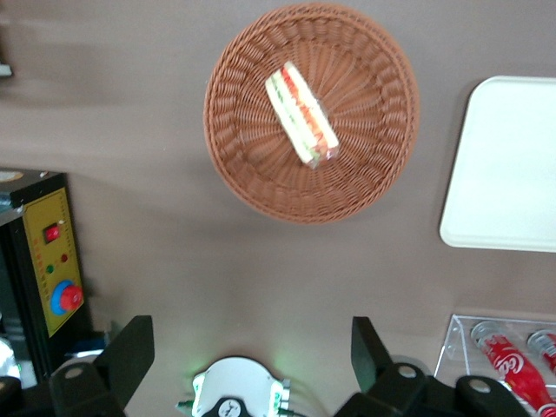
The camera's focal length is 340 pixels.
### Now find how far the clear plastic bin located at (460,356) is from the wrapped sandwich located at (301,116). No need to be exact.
roughly 572 mm

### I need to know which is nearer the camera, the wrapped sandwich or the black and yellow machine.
the wrapped sandwich

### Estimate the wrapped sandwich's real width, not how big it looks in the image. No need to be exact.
roughly 51 mm

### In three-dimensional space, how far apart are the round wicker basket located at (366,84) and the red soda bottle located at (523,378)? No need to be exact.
roughly 505 mm

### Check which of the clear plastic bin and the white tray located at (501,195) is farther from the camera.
the clear plastic bin

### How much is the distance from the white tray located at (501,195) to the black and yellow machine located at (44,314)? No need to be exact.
roughly 753 mm

